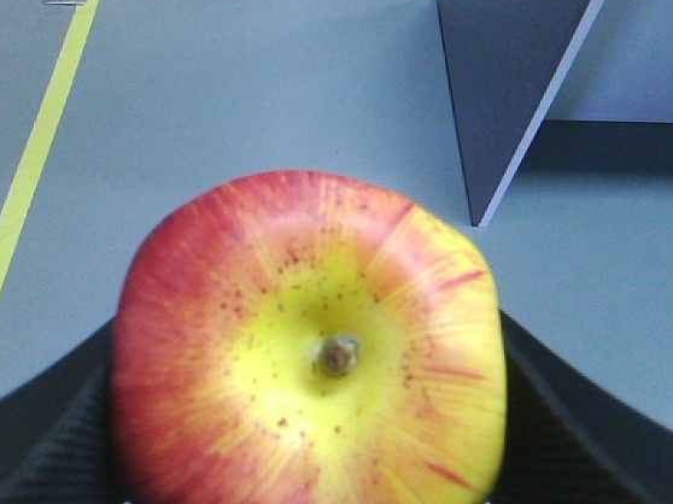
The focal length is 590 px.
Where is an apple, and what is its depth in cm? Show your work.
Position in the image: (309, 347)
Opposite edges: (115, 337), (501, 337)
Size in the image = 501 - 115 = 386 px
Physical size ~ 6.3 cm
Distance from the camera = focal length * physical size / size in the image = 590 * 6.3 / 386 = 9.6 cm
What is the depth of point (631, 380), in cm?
108.6
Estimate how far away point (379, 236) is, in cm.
10.1
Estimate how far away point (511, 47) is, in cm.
107.2
